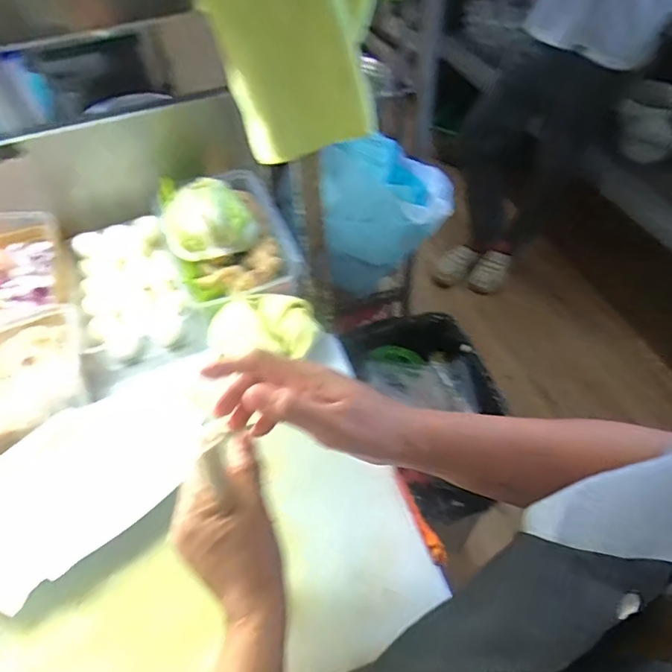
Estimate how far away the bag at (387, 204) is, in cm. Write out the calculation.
Opposite edges: (369, 135), (369, 294)
Actual span: about 29.5 cm
Apparent span = 294 - 135 = 159 px
Focal length: about 500 px
Distance = focal length * actual span / apparent span = 500 * 29.5 / 159 = 92.8 cm
